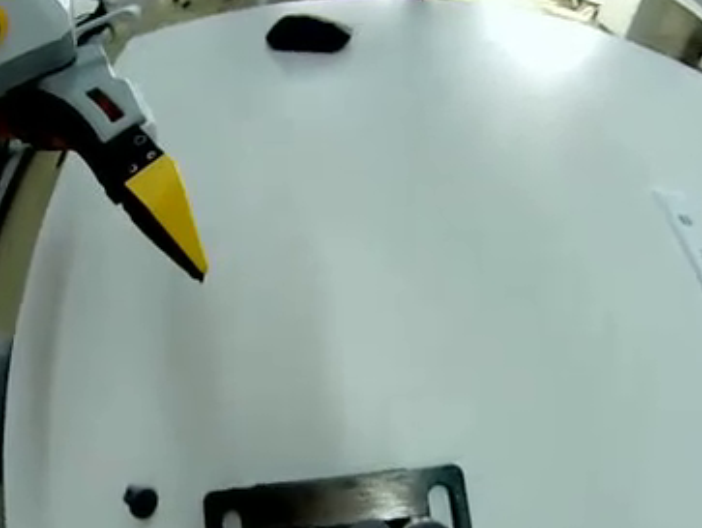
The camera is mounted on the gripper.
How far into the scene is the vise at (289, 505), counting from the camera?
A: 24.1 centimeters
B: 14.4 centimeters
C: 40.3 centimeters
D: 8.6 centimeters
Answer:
B
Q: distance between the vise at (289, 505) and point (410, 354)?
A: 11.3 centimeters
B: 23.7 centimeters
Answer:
A
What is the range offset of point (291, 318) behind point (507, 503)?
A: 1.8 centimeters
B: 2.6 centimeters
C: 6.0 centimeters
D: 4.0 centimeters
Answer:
C
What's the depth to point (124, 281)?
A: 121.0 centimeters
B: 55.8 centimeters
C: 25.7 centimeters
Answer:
C
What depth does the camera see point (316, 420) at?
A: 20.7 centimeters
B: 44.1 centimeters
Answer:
A
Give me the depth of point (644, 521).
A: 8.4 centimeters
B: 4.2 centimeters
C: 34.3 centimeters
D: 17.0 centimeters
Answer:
D
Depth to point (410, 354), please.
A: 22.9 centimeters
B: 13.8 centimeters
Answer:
A
